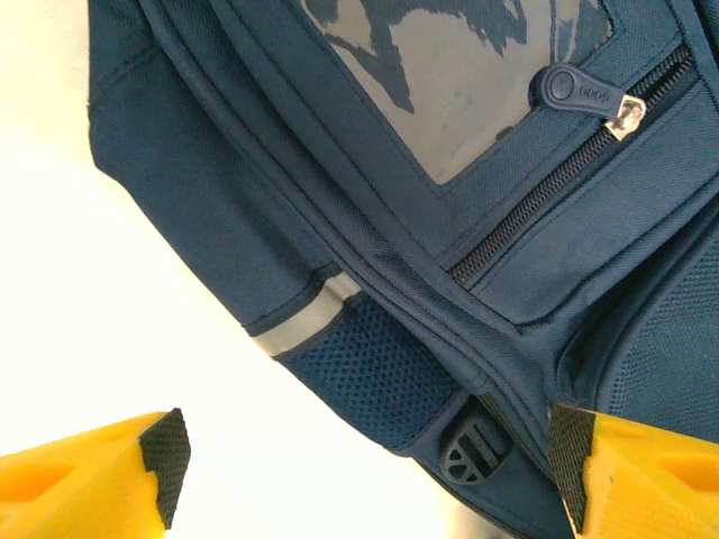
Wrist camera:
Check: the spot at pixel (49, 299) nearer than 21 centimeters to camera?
Yes.
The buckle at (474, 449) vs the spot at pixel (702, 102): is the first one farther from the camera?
Yes.
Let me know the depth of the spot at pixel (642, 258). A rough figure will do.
Roughly 17 centimeters.
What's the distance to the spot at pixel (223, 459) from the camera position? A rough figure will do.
Roughly 19 centimeters.
